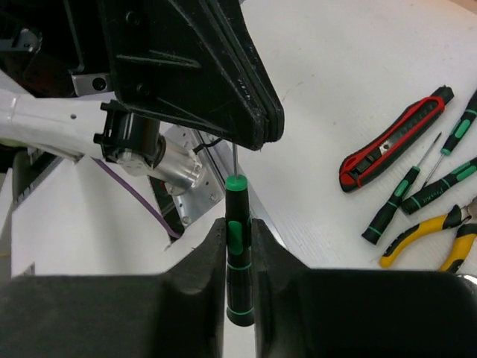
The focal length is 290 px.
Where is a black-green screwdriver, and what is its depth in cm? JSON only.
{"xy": [237, 209], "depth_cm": 13.7}
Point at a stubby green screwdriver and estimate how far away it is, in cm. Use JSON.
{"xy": [444, 152], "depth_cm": 31.2}
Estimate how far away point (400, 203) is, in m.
0.318
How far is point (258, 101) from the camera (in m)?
0.102
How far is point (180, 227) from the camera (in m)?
0.473
